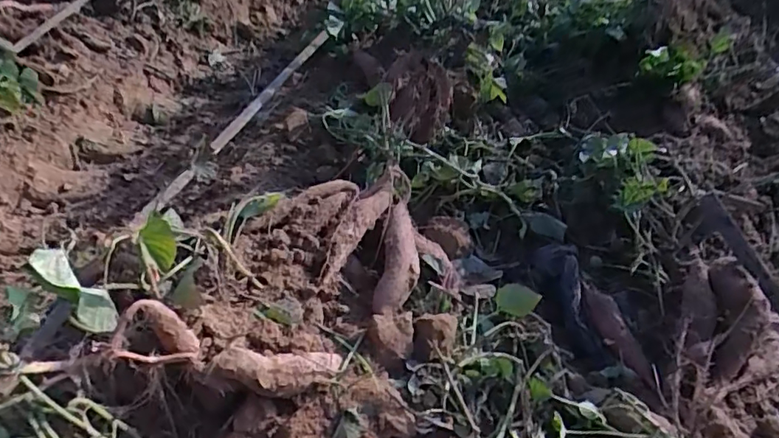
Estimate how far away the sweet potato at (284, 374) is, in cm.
65.4
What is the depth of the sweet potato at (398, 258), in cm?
85.2
